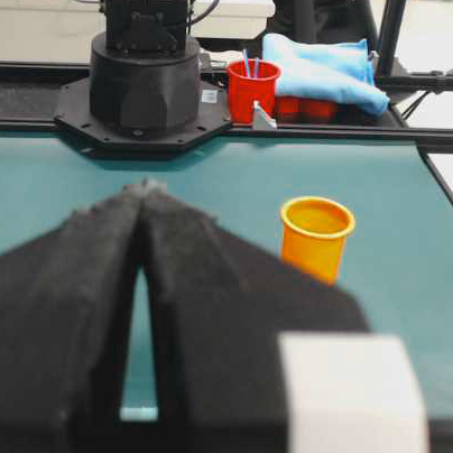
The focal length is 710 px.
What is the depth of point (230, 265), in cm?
10.7
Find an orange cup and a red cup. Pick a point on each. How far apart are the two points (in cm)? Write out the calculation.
Orange cup: at (316, 236), depth ≈ 56.3 cm
Red cup: at (252, 90), depth ≈ 81.7 cm
Gap across the image ≈ 14.7 cm
Depth gap = 81.7 - 56.3 = 25.4 cm
Total distance = √(gap across the image² + depth gap²) = √(14.7² + 25.4²) = 29.3 cm
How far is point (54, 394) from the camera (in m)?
0.079
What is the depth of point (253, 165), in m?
0.776
